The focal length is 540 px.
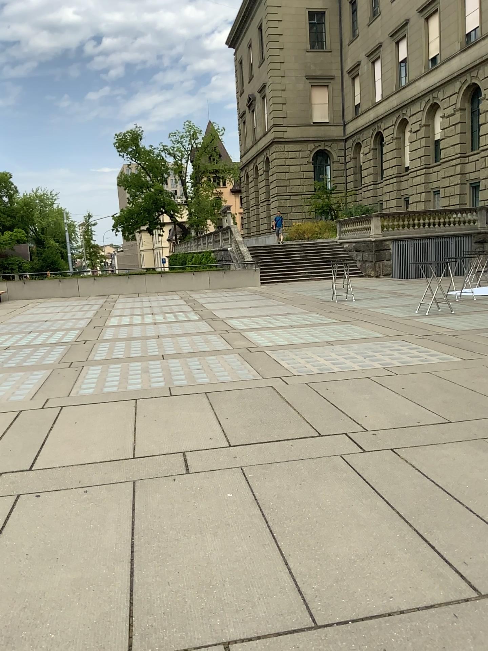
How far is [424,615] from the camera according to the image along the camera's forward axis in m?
2.23

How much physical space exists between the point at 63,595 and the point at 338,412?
119 inches

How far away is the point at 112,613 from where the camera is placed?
7.60ft

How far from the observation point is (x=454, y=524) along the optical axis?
9.61 feet

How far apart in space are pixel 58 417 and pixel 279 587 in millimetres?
3173

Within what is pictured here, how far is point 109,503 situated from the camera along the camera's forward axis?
3.35 metres

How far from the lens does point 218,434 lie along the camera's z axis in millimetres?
4477

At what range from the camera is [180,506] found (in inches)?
129

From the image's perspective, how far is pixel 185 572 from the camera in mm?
2590

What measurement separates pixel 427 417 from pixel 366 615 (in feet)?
8.87

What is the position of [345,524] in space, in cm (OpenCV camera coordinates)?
(55, 110, 297)

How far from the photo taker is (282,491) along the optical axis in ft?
11.2

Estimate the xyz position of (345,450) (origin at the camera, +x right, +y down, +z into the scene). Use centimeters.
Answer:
(75, 95, 405)

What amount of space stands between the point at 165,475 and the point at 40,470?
925 millimetres

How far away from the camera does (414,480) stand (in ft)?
11.4

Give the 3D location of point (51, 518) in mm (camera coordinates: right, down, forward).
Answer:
(-1143, 1148, 3184)
